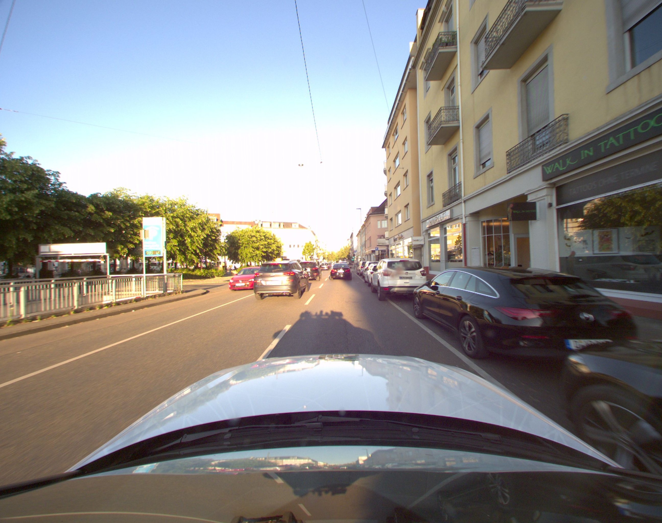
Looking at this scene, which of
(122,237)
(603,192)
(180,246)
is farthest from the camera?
(180,246)

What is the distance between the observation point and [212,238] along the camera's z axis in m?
26.3

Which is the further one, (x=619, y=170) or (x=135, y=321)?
(x=135, y=321)

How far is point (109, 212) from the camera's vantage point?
61.0 feet

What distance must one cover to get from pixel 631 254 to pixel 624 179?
272 centimetres

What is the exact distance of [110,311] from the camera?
8.56 metres

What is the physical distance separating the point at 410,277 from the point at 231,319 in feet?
20.0

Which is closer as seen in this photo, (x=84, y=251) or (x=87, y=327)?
(x=87, y=327)

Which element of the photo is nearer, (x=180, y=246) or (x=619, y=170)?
(x=619, y=170)

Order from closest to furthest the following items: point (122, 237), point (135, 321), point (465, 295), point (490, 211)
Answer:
point (465, 295) < point (135, 321) < point (490, 211) < point (122, 237)

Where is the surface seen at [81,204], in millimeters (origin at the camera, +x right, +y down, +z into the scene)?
(-17754, -3829, 17269)

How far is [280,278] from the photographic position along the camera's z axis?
9.80 m

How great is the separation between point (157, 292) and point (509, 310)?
15.9m

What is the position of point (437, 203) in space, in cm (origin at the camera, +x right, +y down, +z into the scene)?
(676, -370, 1650)

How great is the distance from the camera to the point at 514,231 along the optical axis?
1149 centimetres

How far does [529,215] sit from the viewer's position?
8.13m

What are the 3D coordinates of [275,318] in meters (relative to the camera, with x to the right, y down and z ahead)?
(-1.67, 1.62, 6.92)

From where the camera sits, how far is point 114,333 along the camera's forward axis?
234 inches

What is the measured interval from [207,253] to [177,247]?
5.81m

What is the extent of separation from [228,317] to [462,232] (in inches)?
471

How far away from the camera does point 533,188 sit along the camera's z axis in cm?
825

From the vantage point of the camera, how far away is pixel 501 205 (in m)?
11.6

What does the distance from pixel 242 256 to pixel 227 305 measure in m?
26.8
